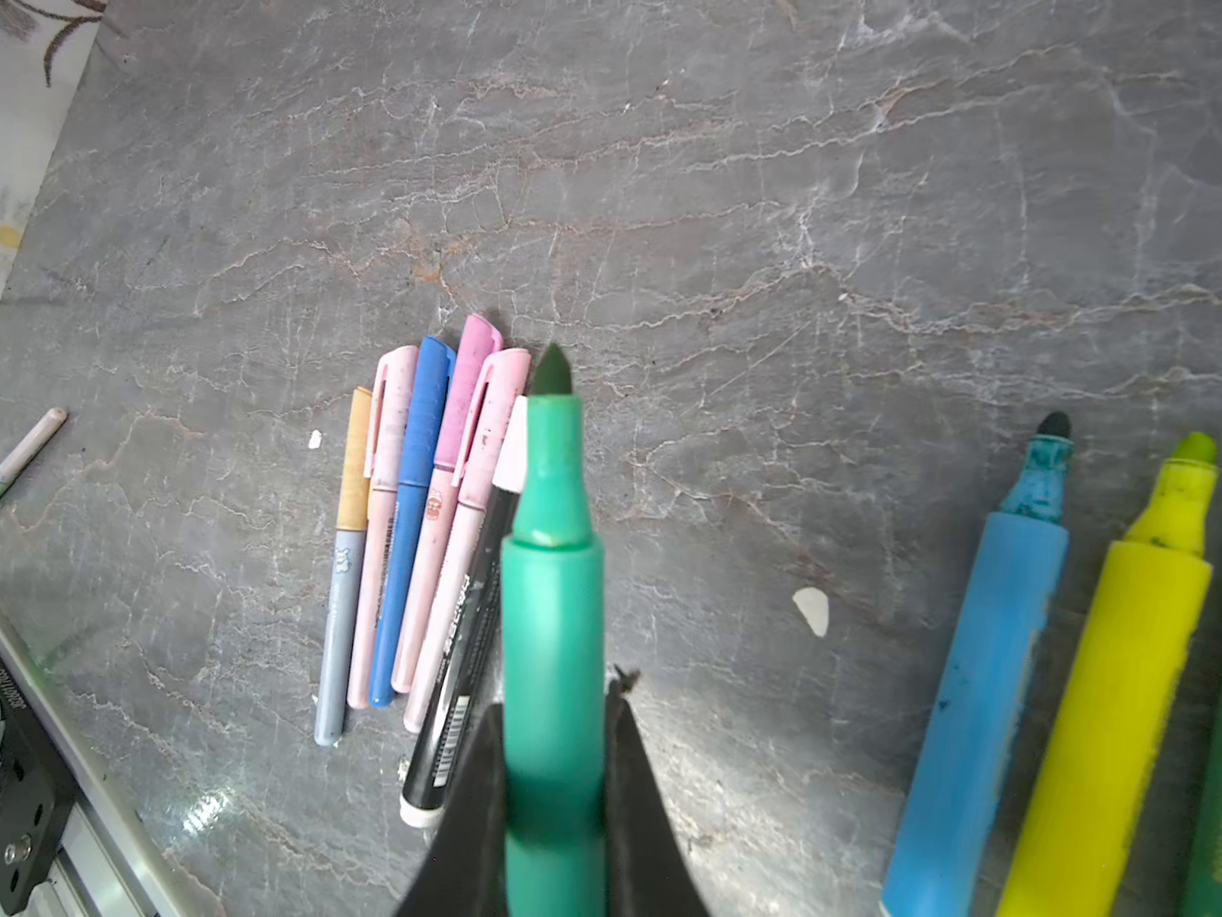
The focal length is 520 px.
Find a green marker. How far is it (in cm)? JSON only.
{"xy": [553, 549], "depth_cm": 6.9}
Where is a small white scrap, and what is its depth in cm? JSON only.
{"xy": [813, 603], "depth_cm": 14.7}
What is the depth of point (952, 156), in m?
0.150
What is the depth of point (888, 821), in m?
0.132
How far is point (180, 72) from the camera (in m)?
0.381
